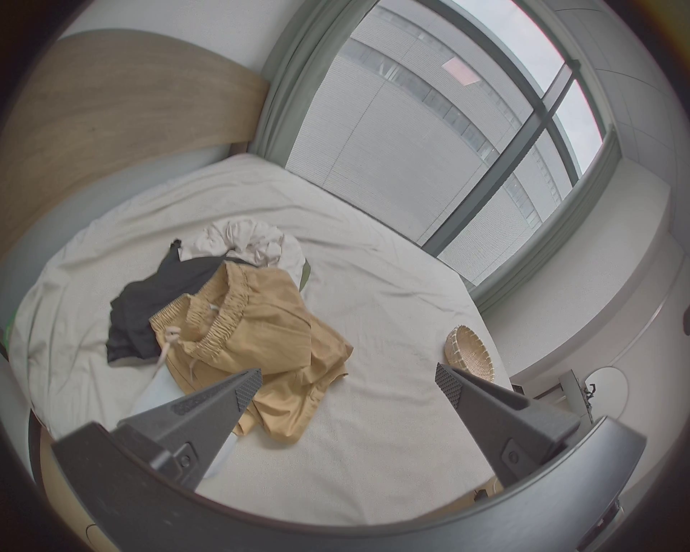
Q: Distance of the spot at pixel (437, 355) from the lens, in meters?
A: 0.594 meters
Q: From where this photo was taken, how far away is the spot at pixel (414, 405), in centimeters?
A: 41.0 centimeters
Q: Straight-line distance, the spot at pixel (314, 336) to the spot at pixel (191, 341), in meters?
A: 0.215 meters
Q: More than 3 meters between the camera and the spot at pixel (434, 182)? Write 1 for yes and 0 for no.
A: 0
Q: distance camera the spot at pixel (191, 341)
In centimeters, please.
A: 20.6 centimeters
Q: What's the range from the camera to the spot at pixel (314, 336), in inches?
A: 13.9 inches
